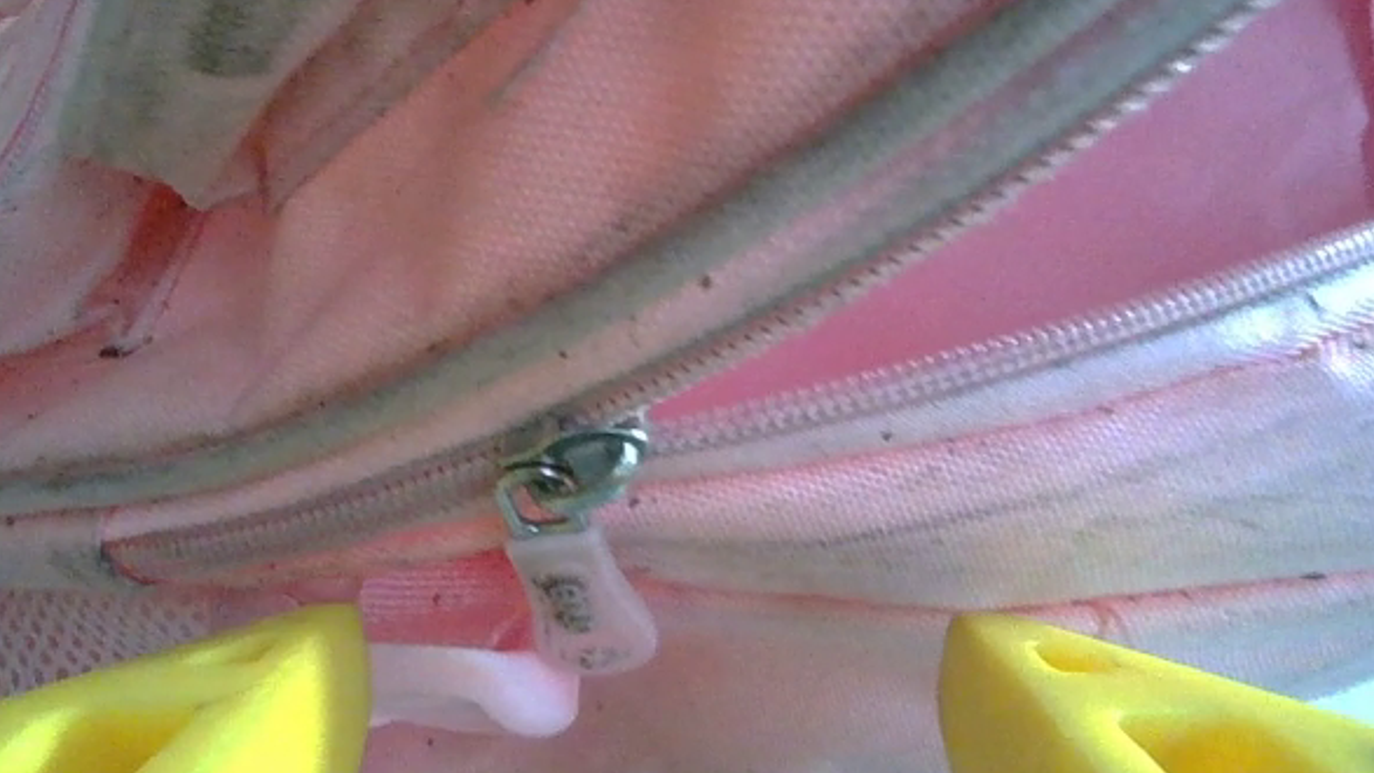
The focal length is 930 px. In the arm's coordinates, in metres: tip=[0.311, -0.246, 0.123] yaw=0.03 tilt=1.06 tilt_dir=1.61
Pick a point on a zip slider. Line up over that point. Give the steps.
Zip slider: at (593, 626)
Spot straight below the gripper: (653, 685)
Offset right in the image ~ -0.006 m
Offset up in the image ~ 0.004 m
Image right, in the arm's axes = (cos(yaw), sin(yaw)) = (cos(0.03), sin(0.03)) = (1.000, 0.030)
Image up, in the arm's axes = (-sin(yaw), cos(yaw)) = (-0.030, 1.000)
Move = offset right * image right + offset up * image up = -0.006 * (1.000, 0.030) + 0.004 * (-0.030, 1.000) = (-0.006, 0.004) m
Target = tip + move = (0.311, -0.246) + (-0.006, 0.004) = (0.305, -0.242) m
Length of the move = sqrt((-0.006)**2 + 0.004**2) = 0.007 m
Lined up already (within 0.02 m)? 0.007 < 0.02, so yes
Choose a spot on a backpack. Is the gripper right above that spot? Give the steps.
Backpack: at (532, 329)
Spot straight below the gripper: (653, 685)
Offset right in the image ~ -0.010 m
Offset up in the image ~ 0.022 m
Image right, in the arm's axes = (cos(yaw), sin(yaw)) = (cos(0.03), sin(0.03)) = (1.000, 0.030)
Image up, in the arm's axes = (-sin(yaw), cos(yaw)) = (-0.030, 1.000)
Move = offset right * image right + offset up * image up = -0.010 * (1.000, 0.030) + 0.022 * (-0.030, 1.000) = (-0.011, 0.022) m
Target = tip + move = (0.311, -0.246) + (-0.011, 0.022) = (0.300, -0.224) m
Length of the move = sqrt((-0.011)**2 + 0.022**2) = 0.025 m
Lined up (within 0.02 m)? 0.025 >= 0.02, so no
